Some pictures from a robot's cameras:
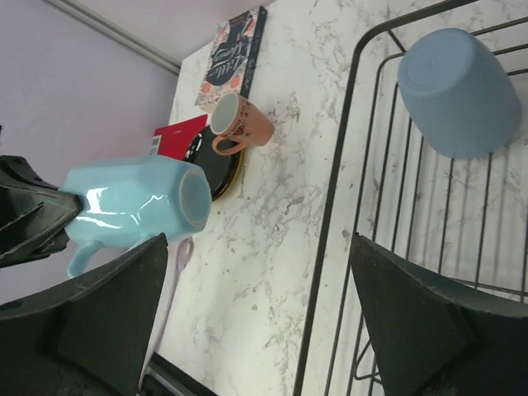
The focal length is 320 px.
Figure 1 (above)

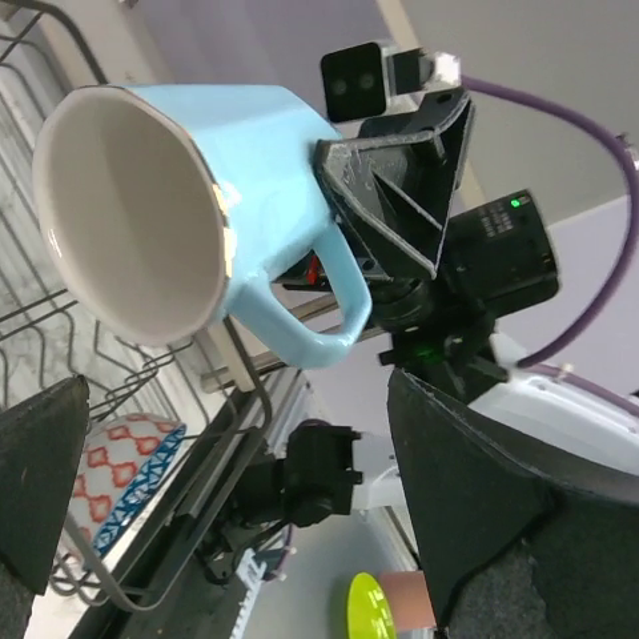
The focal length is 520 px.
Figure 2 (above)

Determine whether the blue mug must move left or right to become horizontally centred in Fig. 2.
right
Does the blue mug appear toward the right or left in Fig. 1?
right
